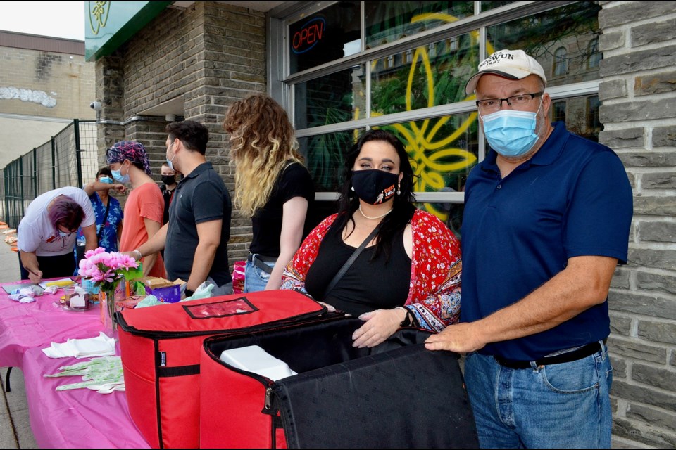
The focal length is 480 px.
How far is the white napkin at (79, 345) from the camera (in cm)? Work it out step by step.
Endpoints: (42, 350), (116, 342)
True span ≈ 34.0 cm
Span in pixels = sqrt((116 - 42)^2 + (350 - 342)^2) = 74 px
Distance = focal length * true span / span in pixels = 480 * 34.0 / 74 = 220.5 cm
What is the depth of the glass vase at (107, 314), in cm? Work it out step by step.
Endpoints: (107, 291), (109, 336)
True span ≈ 23.1 cm
Span in pixels = sqrt((109 - 107)^2 + (336 - 291)^2) = 45 px
Distance = focal length * true span / span in pixels = 480 * 23.1 / 45 = 246.4 cm
